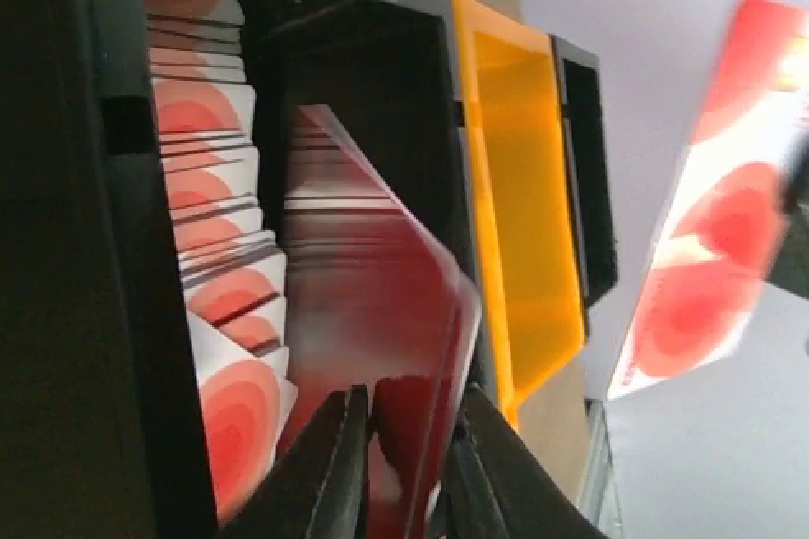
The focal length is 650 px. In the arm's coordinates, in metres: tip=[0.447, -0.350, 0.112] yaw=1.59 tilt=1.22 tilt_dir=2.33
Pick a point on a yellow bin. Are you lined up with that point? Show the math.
Yellow bin: pixel (510, 92)
Going straight down, the gripper lands at: (300, 424)
Error right in the picture ≈ 0.167 m
Error up in the picture ≈ 0.123 m
Picture right, in the arm's axes = (cos(yaw), sin(yaw)) = (cos(1.59), sin(1.59)) = (-0.019, 1.000)
Picture up, in the arm's axes = (-sin(yaw), cos(yaw)) = (-1.000, -0.019)
Move = error right * picture right + error up * picture up = 0.167 * (-0.019, 1.000) + 0.123 * (-1.000, -0.019) = (-0.126, 0.165) m
Target = tip + move = (0.447, -0.350) + (-0.126, 0.165) = (0.321, -0.185) m
Length of the move = sqrt((-0.126)^2 + 0.165^2) = 0.208 m
Lined up (within 0.02 m)? 0.208 >= 0.02, so no
